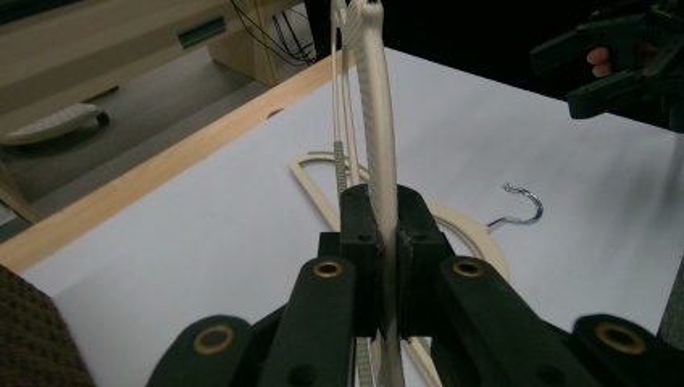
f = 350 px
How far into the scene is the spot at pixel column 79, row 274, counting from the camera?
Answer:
36.4 centimetres
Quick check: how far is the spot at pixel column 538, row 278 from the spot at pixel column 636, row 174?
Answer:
19.2 centimetres
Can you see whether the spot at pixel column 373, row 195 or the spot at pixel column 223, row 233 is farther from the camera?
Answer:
the spot at pixel column 223, row 233
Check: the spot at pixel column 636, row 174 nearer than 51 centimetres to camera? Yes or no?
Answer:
yes
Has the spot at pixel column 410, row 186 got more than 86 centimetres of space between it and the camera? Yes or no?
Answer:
no
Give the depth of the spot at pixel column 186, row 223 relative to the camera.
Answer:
40.0 centimetres
